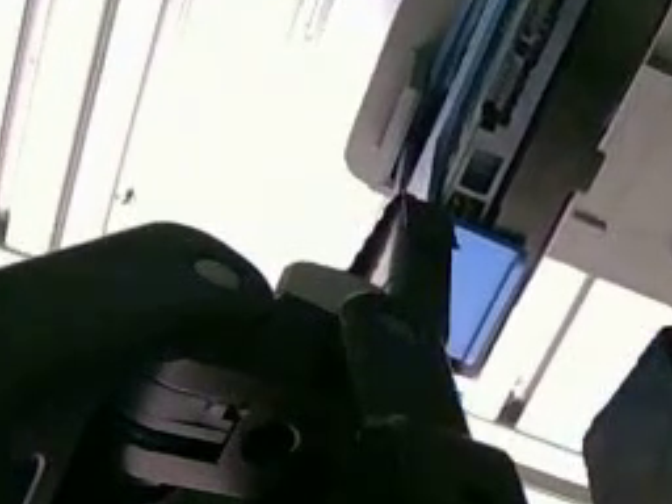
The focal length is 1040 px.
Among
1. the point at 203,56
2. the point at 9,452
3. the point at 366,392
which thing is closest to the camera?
the point at 9,452

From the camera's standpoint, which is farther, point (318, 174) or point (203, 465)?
point (318, 174)

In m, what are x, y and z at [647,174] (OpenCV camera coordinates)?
(0.102, -0.026, 0.337)

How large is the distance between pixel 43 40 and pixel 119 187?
0.053m

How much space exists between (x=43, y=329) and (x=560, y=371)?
31.3 centimetres

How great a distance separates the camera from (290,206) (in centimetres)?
37.0

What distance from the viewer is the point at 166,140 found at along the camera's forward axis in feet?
1.201

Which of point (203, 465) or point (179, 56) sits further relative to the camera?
point (179, 56)

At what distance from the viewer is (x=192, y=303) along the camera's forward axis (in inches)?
4.21

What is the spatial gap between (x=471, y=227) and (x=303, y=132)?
17.2 centimetres

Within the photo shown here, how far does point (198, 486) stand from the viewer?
0.108 m

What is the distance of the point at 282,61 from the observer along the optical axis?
1.146 feet

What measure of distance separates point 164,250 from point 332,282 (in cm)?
2.8

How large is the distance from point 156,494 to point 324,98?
0.256m

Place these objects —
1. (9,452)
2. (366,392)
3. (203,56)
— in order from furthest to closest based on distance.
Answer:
(203,56)
(366,392)
(9,452)

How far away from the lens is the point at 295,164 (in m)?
0.363

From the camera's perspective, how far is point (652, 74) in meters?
0.314

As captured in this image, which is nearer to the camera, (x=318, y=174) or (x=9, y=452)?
(x=9, y=452)

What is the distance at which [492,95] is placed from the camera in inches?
7.35

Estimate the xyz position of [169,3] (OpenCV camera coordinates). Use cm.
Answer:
(-5.1, -7.7, 34.6)

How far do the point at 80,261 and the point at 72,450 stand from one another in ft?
0.063

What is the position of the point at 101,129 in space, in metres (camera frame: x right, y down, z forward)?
(-0.077, -0.040, 0.368)

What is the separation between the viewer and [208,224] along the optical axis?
0.378 metres
